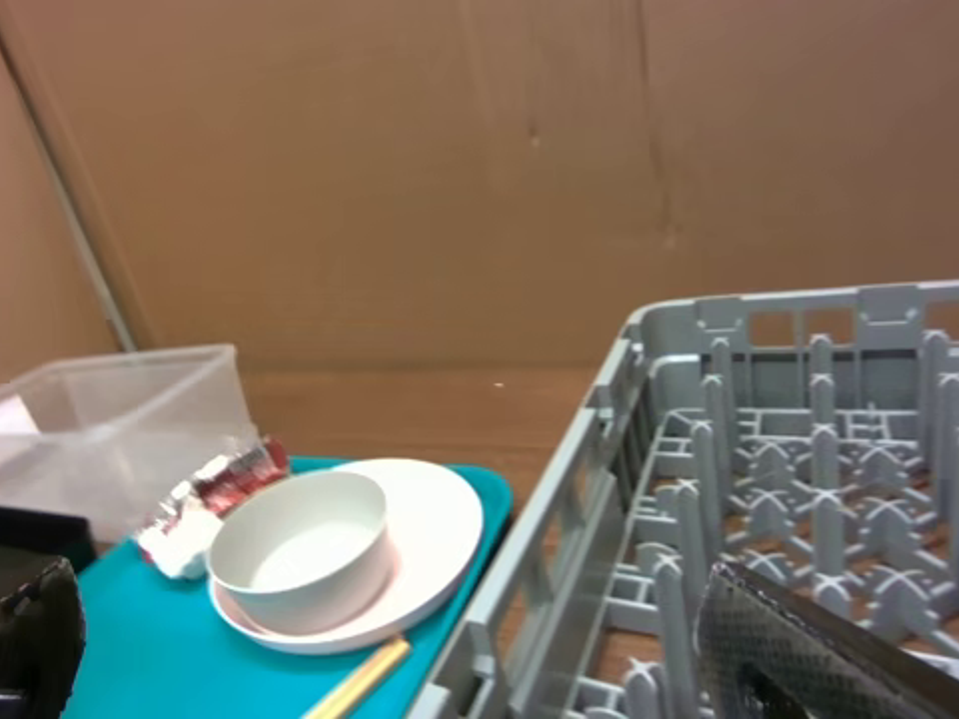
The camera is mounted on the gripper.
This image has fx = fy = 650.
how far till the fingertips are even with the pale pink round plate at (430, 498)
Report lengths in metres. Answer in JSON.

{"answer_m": 0.308}

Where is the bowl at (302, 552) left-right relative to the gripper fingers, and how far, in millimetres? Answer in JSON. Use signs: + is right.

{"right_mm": -61}

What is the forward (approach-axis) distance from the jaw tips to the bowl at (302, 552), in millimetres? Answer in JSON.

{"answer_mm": 282}

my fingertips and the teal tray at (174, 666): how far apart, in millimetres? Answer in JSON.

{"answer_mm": 358}

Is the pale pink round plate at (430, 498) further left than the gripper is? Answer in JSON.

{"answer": false}

